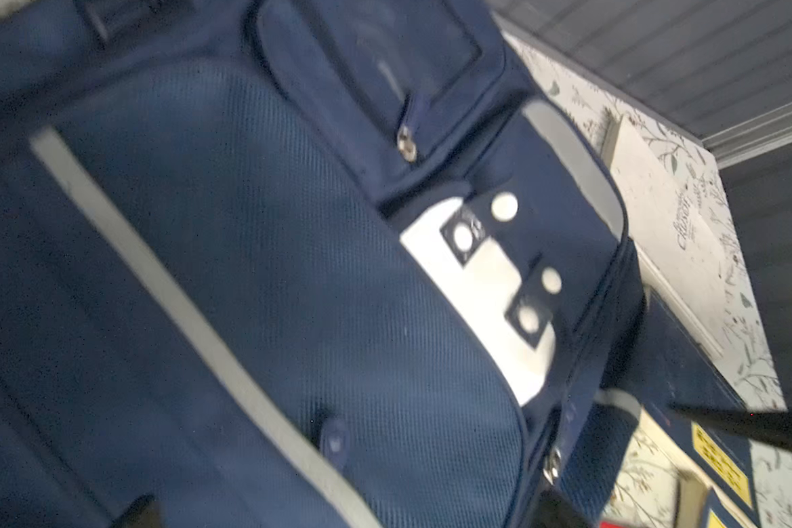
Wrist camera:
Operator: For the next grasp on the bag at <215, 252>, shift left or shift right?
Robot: left
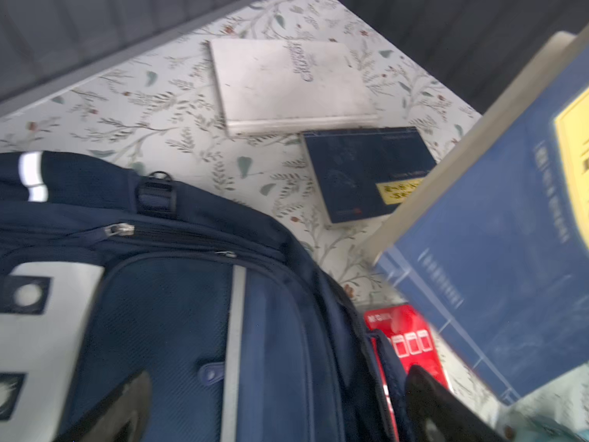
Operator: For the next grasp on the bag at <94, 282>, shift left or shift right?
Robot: left
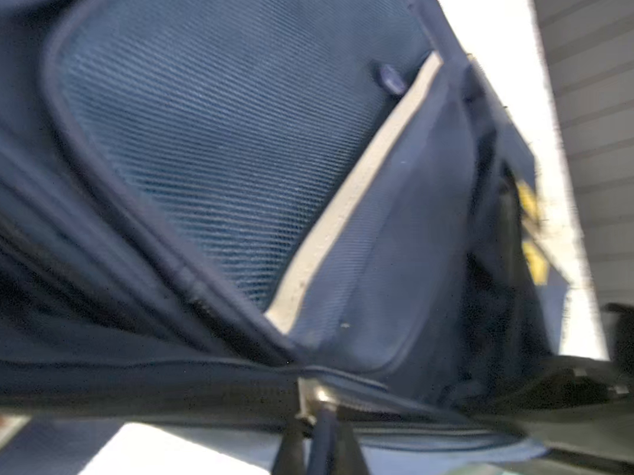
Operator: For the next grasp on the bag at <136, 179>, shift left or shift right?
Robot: left
